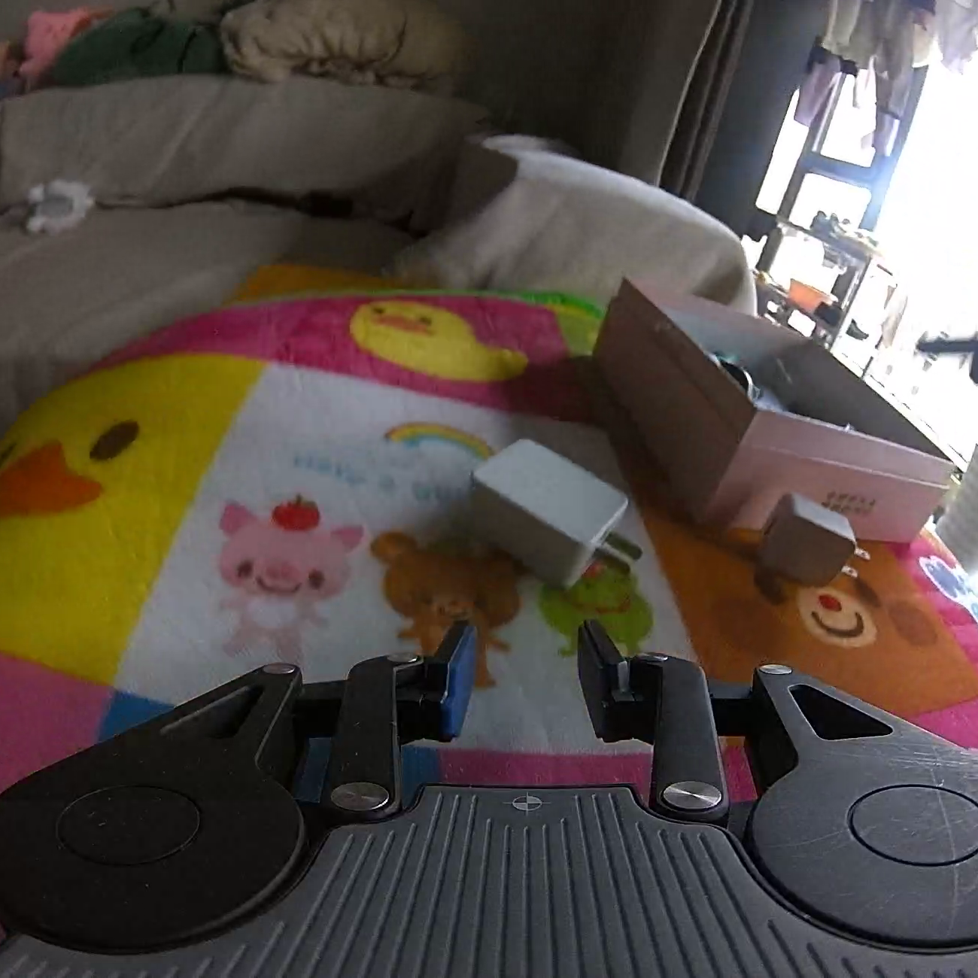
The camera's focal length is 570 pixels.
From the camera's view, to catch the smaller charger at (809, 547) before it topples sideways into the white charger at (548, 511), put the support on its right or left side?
Left.
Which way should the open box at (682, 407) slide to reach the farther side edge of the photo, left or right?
Left.
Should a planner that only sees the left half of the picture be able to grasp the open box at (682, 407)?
No.
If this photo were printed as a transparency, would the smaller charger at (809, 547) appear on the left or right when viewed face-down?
Left.
